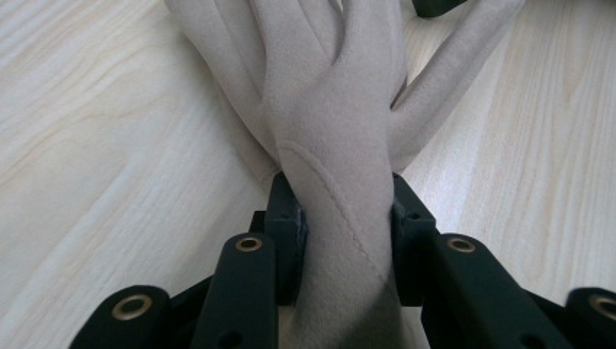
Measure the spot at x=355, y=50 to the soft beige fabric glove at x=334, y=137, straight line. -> 3.0 cm.
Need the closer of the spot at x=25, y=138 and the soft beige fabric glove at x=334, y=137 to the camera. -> The soft beige fabric glove at x=334, y=137.
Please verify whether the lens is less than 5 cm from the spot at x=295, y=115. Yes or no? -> No.
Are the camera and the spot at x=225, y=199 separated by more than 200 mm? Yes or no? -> No.
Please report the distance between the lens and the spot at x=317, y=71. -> 9.3 cm.
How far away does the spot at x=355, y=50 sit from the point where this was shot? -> 9.4 cm.
